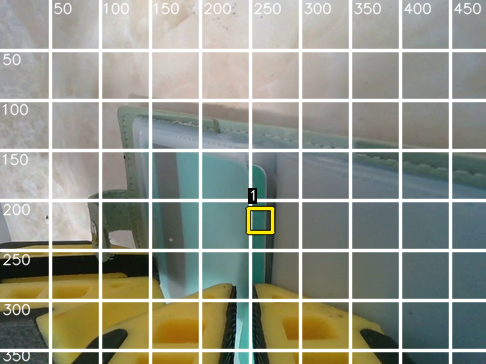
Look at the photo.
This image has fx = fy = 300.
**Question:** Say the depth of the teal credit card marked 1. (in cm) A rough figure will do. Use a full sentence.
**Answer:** Relative to the camera, the teal credit card marked 1 sits at a depth of 9 cm.

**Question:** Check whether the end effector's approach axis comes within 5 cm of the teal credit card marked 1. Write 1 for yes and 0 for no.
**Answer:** 1

